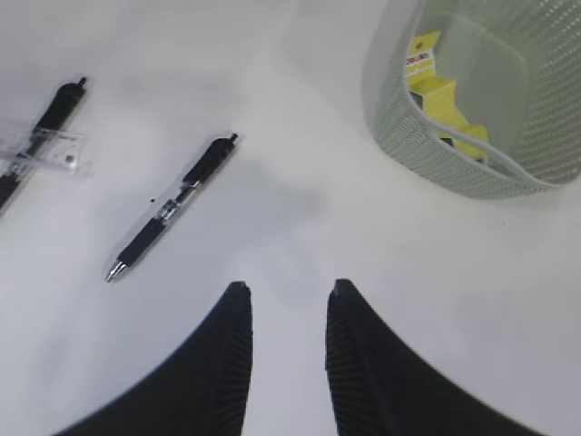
fingertips to the basket at pixel (511, 52) along approach axis (centimeters): 35.9
the basket at pixel (511, 52) left/right from fingers (centimeters): right: 22.8
the basket at pixel (511, 52) vertical alignment error from the gripper axis, hand camera (centimeters): up: 2.3
